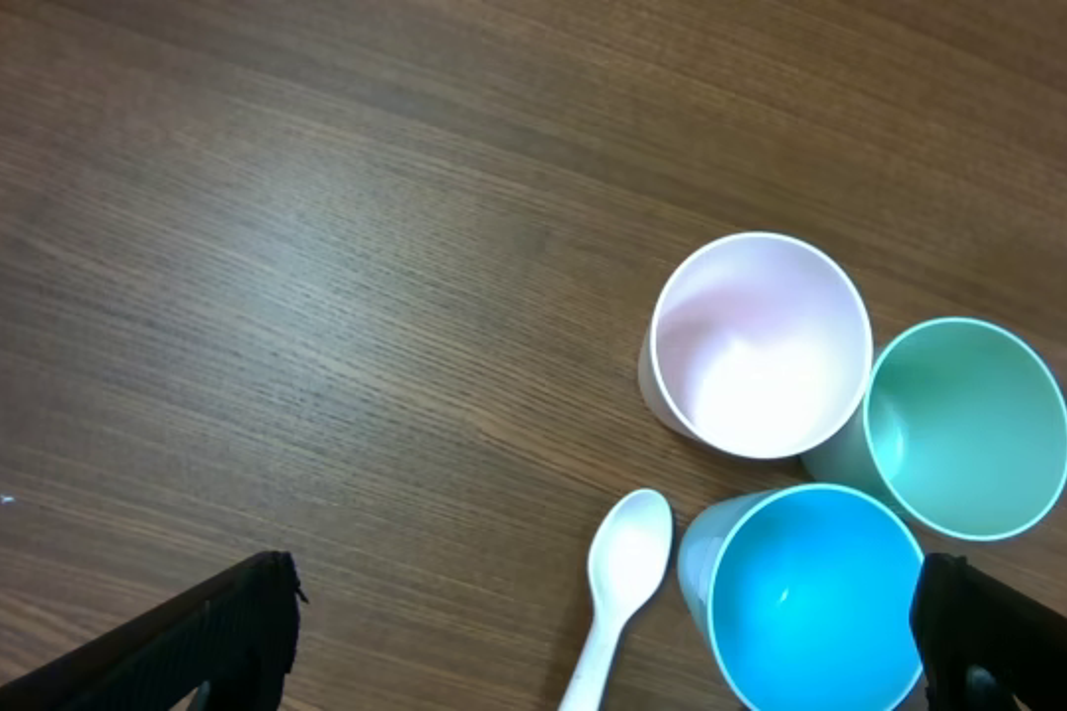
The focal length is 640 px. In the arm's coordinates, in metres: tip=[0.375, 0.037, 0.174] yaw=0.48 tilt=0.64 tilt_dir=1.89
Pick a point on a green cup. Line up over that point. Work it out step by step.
Green cup: pixel (953, 445)
Where the gripper would land: (556, 511)
Offset right in the image ≈ 0.161 m
Offset up in the image ≈ 0.029 m
Image right, in the arm's axes = (cos(yaw), sin(yaw)) = (cos(0.48), sin(0.48)) = (0.887, 0.462)
Image up, in the arm's axes = (-sin(yaw), cos(yaw)) = (-0.462, 0.887)
Move = offset right * image right + offset up * image up = 0.161 * (0.887, 0.462) + 0.029 * (-0.462, 0.887) = (0.129, 0.100) m
Target = tip + move = (0.375, 0.037) + (0.129, 0.100) = (0.504, 0.137) m
Distance to move = sqrt(0.129^2 + 0.100^2) = 0.163 m
Lined up already (within 0.02 m)? 0.163 >= 0.02, so no
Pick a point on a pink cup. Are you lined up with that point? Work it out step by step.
Pink cup: pixel (755, 354)
Where the gripper would land: (556, 511)
Offset right in the image ≈ 0.087 m
Offset up in the image ≈ 0.070 m
Image right, in the arm's axes = (cos(yaw), sin(yaw)) = (cos(0.48), sin(0.48)) = (0.887, 0.462)
Image up, in the arm's axes = (-sin(yaw), cos(yaw)) = (-0.462, 0.887)
Move = offset right * image right + offset up * image up = 0.087 * (0.887, 0.462) + 0.070 * (-0.462, 0.887) = (0.045, 0.102) m
Target = tip + move = (0.375, 0.037) + (0.045, 0.102) = (0.420, 0.139) m
Distance to move = sqrt(0.045^2 + 0.102^2) = 0.111 m
Lined up (within 0.02 m)? 0.111 >= 0.02, so no
